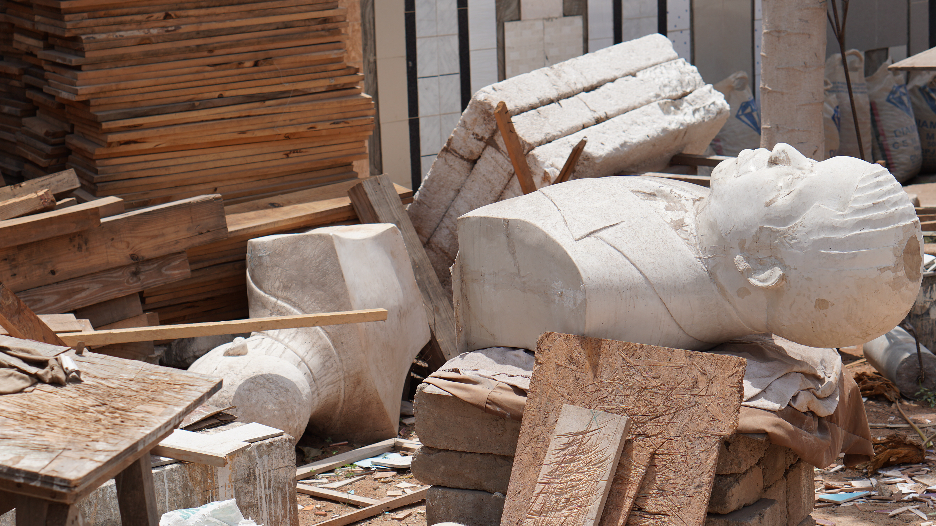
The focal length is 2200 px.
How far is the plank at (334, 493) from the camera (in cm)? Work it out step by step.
Edge pixels: (296, 486), (377, 503)
Physical span ~ 25.2 cm
Apparent span = sqrt((377 - 296)**2 + (503 - 486)**2) = 83 px
Distance from the camera = focal length * physical span / apparent span = 2200 * 25.2 / 83 = 668.0 cm
